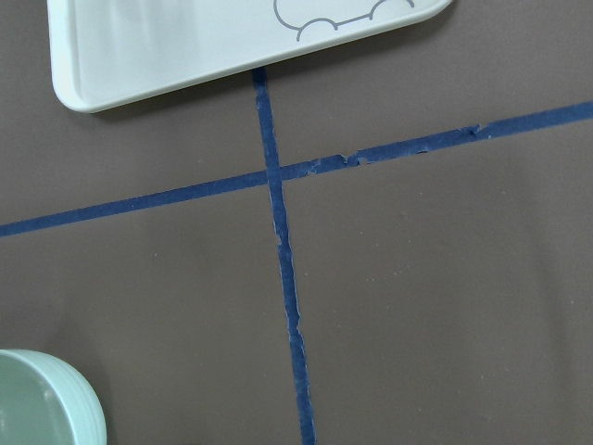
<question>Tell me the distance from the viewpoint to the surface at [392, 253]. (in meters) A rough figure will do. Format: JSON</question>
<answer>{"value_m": 0.27}</answer>
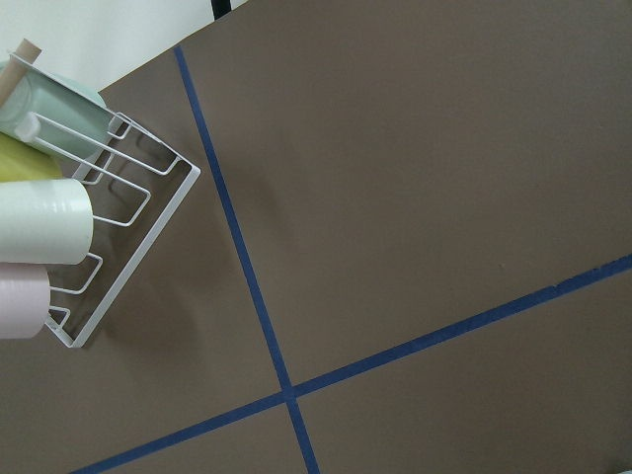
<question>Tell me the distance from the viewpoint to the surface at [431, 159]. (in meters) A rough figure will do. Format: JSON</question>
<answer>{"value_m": 0.40}</answer>
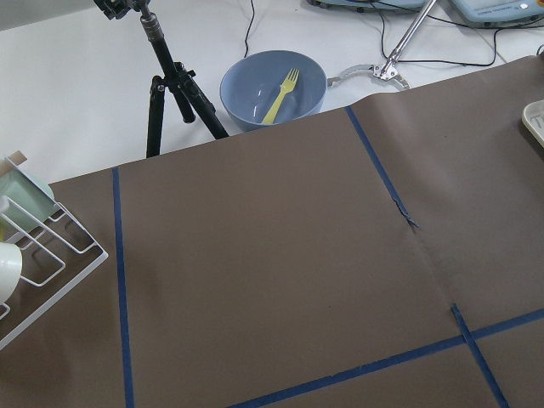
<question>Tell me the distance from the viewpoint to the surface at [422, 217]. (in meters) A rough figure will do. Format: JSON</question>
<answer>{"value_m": 0.55}</answer>
